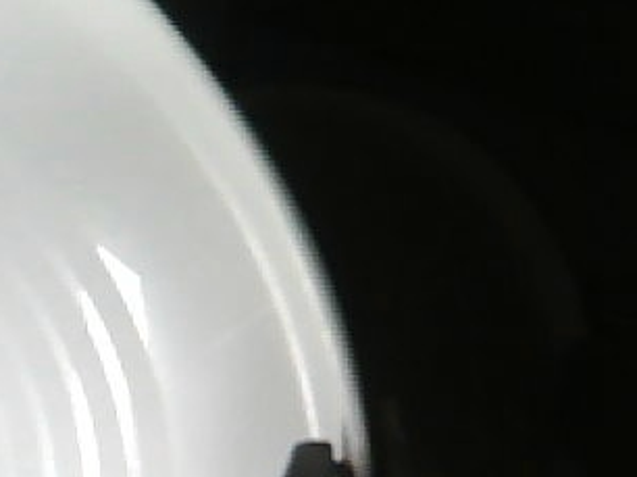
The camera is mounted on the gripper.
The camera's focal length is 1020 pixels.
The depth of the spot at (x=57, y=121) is 134 millimetres.
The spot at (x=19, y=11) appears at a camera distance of 133 millimetres.
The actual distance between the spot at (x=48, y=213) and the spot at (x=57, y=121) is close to 12 millimetres.
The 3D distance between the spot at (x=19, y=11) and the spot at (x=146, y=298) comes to 40 millimetres.
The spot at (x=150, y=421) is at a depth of 134 millimetres.
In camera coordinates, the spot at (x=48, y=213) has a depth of 136 millimetres.
